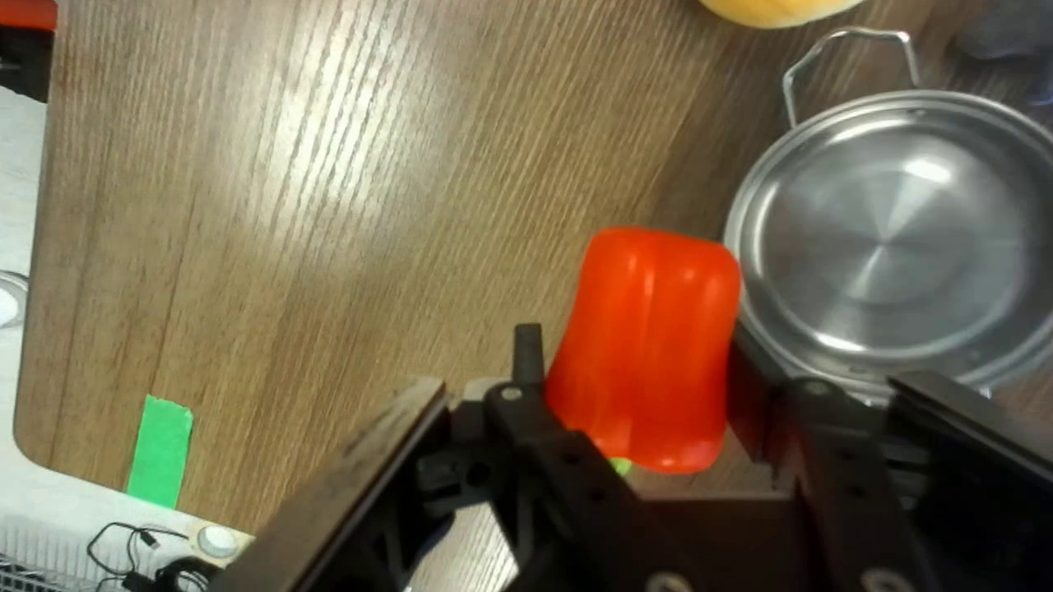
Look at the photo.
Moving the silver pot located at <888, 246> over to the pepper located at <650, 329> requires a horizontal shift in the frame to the left.
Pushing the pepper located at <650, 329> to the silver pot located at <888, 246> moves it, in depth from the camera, farther
